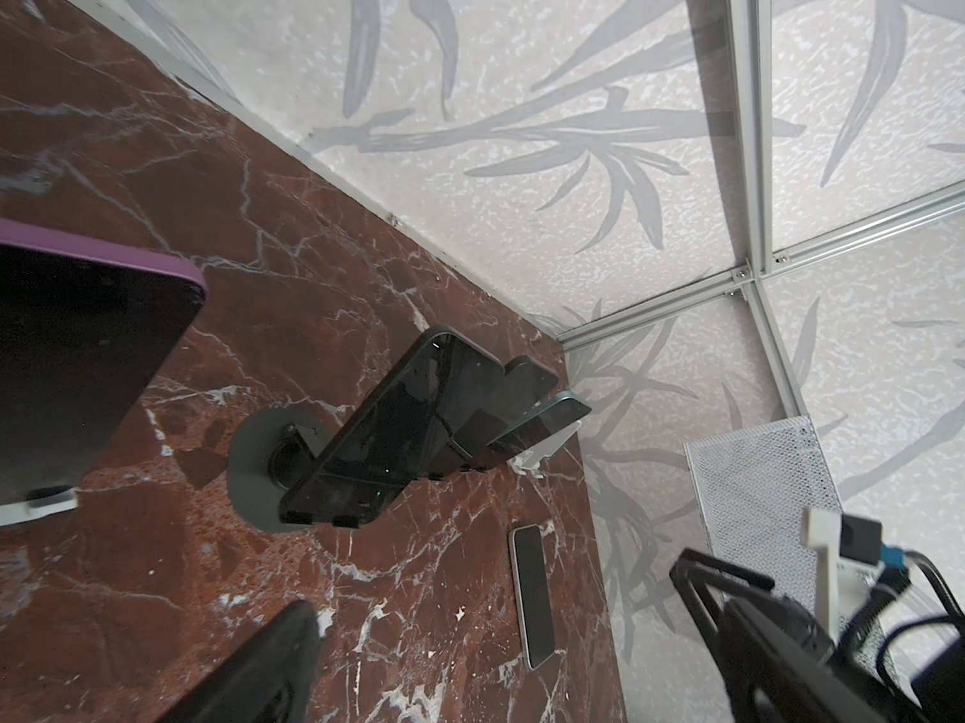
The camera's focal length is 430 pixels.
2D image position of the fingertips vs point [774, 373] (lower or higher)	lower
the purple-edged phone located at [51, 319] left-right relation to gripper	left
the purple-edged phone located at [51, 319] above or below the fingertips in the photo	above
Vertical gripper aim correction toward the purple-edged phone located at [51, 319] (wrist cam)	up
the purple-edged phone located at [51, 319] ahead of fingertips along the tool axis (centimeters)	5.9
